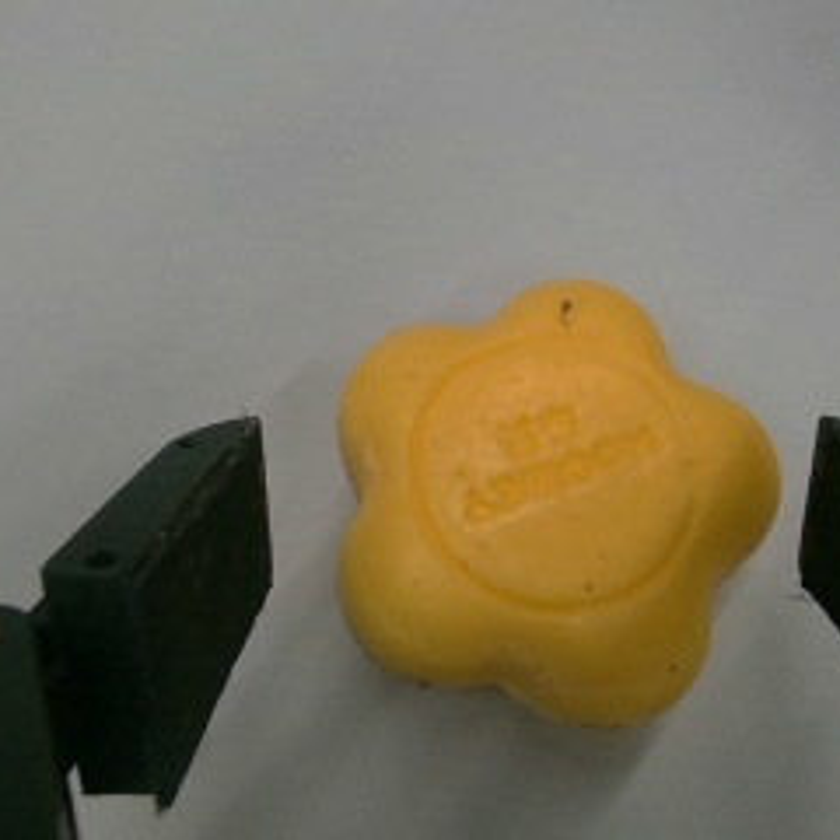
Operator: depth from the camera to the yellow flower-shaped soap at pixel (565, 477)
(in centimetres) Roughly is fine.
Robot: 10 centimetres
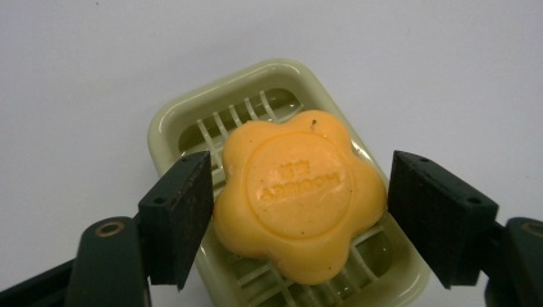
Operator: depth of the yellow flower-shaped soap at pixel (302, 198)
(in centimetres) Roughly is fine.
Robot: 9 centimetres
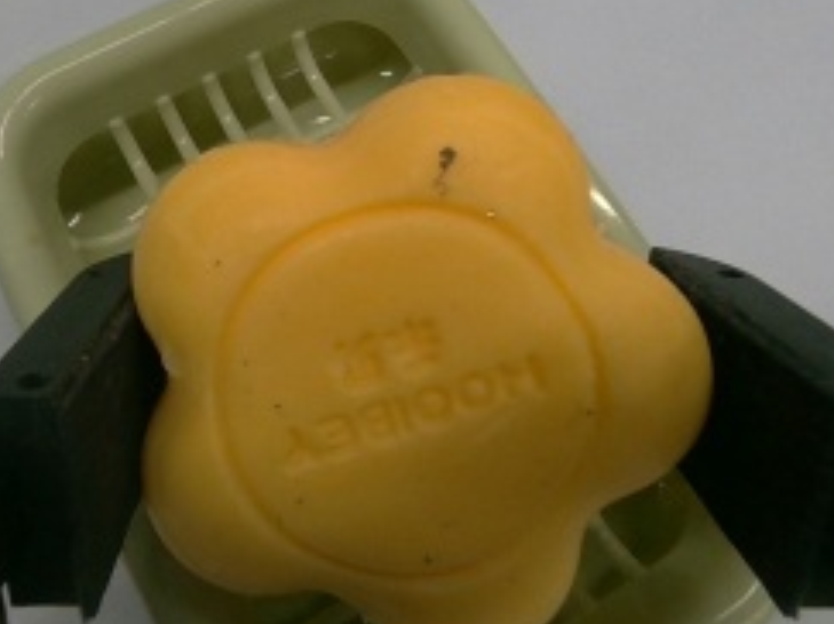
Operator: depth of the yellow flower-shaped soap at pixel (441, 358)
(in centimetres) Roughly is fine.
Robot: 7 centimetres
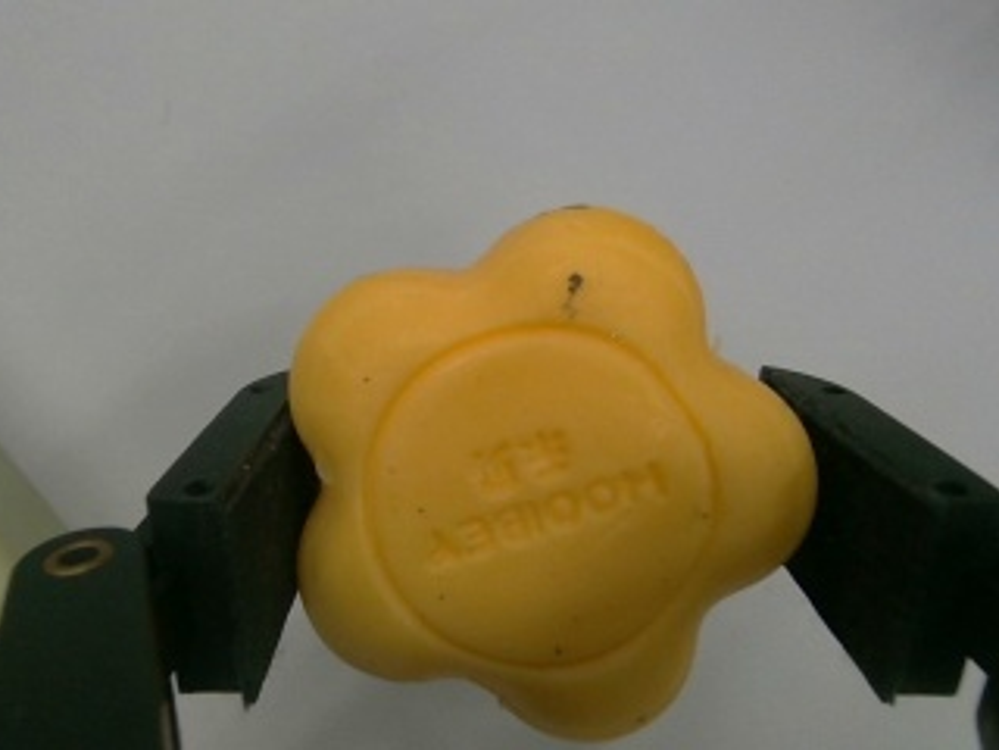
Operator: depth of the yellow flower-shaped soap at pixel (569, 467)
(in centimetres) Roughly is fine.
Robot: 7 centimetres
